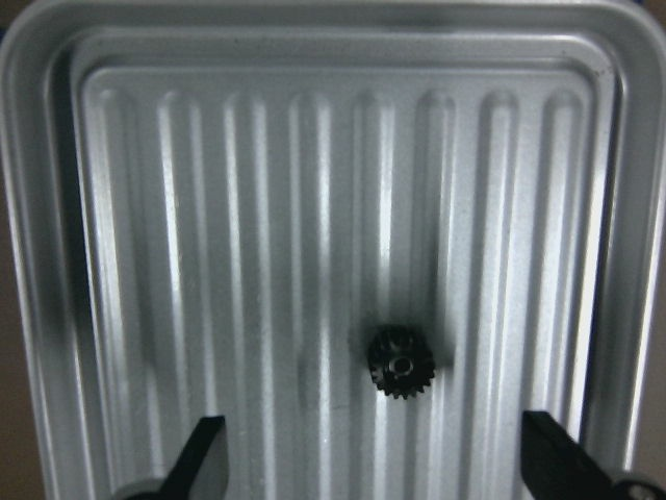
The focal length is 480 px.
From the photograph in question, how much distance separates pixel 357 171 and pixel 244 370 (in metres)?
0.08

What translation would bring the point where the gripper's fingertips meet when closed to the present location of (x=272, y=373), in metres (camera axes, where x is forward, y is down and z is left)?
(0.007, -0.015, 0.034)

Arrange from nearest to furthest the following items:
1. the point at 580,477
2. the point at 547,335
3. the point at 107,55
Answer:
the point at 580,477 → the point at 107,55 → the point at 547,335

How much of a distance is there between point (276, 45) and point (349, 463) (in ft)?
0.47

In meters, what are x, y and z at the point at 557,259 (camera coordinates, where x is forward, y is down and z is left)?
(0.163, 0.003, -0.075)

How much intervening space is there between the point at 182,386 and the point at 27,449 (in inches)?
2.46

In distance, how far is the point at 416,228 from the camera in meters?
0.16

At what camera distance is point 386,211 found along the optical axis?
158 millimetres

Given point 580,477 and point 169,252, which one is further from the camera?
point 169,252

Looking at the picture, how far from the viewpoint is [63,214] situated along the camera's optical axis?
155 mm

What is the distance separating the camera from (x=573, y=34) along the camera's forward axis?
14.9cm

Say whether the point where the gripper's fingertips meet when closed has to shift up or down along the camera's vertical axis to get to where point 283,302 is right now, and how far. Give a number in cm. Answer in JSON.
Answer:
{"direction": "up", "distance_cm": 4.0}

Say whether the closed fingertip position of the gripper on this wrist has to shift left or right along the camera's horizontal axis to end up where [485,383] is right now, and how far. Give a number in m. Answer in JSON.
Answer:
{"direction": "right", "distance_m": 0.041}

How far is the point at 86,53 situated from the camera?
146 mm

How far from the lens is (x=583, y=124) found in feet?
0.51

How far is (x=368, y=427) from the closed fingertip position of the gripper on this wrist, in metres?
0.01

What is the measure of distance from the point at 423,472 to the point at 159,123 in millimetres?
150

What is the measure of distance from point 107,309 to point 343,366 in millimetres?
82

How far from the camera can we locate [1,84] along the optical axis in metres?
0.14

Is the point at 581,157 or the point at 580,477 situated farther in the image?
the point at 581,157

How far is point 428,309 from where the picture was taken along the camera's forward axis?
0.17 metres

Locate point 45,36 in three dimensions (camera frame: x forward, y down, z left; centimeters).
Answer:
(13.9, -6.2, 8.4)

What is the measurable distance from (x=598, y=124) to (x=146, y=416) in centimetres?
18.1

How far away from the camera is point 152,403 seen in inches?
6.62

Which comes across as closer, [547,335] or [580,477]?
[580,477]

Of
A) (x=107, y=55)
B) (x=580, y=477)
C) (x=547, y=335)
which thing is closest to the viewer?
(x=580, y=477)

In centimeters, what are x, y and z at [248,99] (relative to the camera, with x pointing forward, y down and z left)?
(15.1, -4.7, 2.7)
